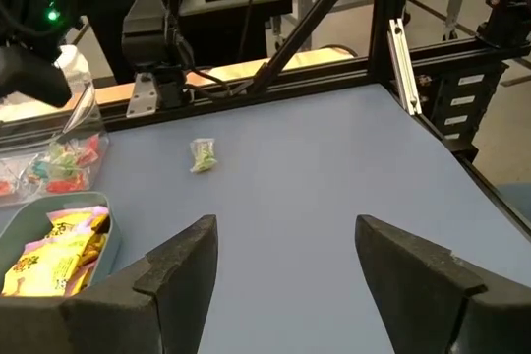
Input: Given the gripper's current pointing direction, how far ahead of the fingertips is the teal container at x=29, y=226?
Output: ~21.0 centimeters
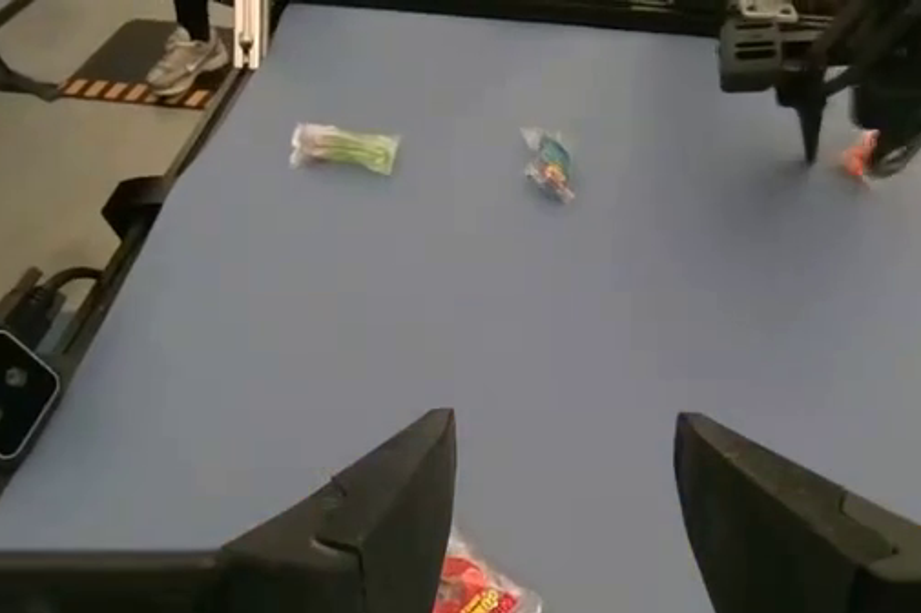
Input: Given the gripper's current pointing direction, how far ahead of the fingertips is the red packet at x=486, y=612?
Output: ~7.4 centimeters
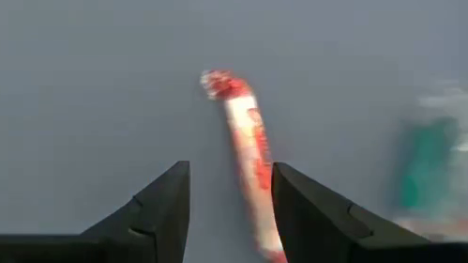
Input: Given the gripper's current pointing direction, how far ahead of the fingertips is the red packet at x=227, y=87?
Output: ~2.9 centimeters
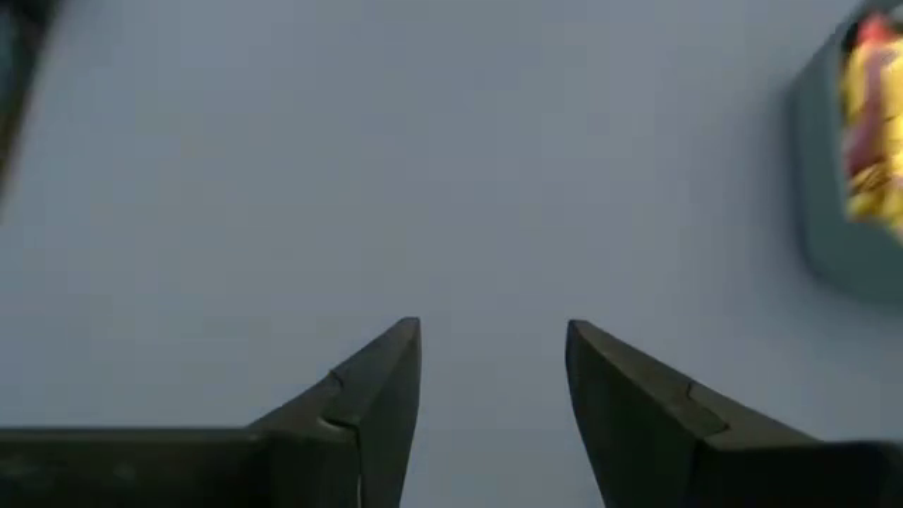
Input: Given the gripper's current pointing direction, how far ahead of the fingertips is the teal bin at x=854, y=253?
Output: ~9.7 centimeters
